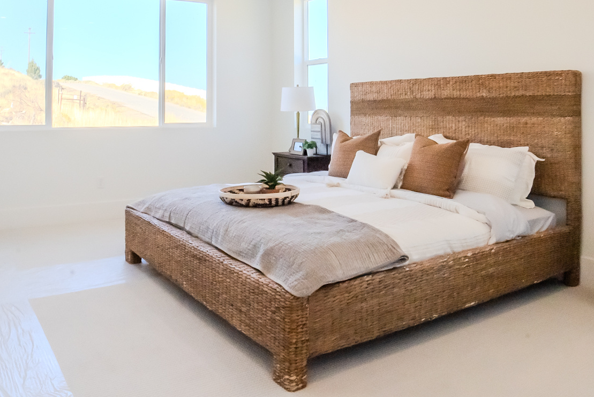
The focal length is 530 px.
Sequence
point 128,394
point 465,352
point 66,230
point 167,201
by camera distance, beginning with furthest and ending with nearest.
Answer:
1. point 66,230
2. point 167,201
3. point 465,352
4. point 128,394

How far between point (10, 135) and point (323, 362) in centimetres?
401

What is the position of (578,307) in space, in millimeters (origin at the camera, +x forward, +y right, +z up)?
(3216, 1602, -609)

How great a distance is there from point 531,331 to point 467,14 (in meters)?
2.37

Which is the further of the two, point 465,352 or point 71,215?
point 71,215

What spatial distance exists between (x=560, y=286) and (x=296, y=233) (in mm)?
2033

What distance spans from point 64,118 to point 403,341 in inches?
162

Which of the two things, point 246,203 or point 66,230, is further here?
point 66,230

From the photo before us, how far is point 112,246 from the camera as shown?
4.34 metres

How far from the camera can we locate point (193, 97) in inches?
236

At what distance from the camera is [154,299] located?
10.5 feet

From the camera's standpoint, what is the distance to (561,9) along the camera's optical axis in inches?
136

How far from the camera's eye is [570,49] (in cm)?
345

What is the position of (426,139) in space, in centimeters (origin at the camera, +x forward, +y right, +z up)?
(368, 88, 42)

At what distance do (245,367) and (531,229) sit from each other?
193 centimetres

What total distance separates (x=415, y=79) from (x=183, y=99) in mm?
2761

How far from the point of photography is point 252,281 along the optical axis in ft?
7.87

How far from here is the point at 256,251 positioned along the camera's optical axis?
8.18 feet

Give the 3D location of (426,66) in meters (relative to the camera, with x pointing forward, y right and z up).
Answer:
(4.37, 1.07, 1.10)

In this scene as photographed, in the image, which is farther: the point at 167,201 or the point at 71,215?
the point at 71,215

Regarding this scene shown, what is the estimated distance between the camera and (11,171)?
4.97 meters

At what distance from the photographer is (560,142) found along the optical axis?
350 cm

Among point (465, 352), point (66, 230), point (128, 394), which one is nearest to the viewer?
point (128, 394)
